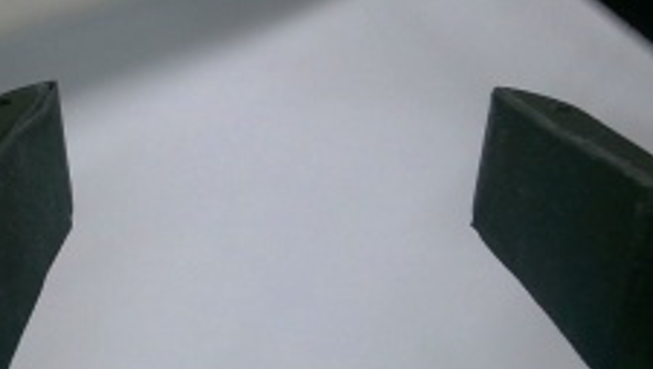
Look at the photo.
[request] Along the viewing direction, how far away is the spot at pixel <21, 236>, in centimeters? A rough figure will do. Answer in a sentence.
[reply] In camera coordinates, the spot at pixel <21, 236> has a depth of 8cm.
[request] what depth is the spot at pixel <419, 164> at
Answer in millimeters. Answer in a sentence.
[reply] In this image, the depth of the spot at pixel <419, 164> is roughly 371mm.
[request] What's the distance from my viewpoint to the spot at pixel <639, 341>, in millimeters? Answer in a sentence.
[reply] The spot at pixel <639, 341> sits 87mm from the camera.
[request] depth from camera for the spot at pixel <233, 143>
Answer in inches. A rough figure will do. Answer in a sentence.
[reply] From the lens, the spot at pixel <233, 143> is about 12in away.
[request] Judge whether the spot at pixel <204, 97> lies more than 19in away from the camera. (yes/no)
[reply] No.
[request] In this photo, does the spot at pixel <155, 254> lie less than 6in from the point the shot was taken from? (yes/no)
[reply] No.
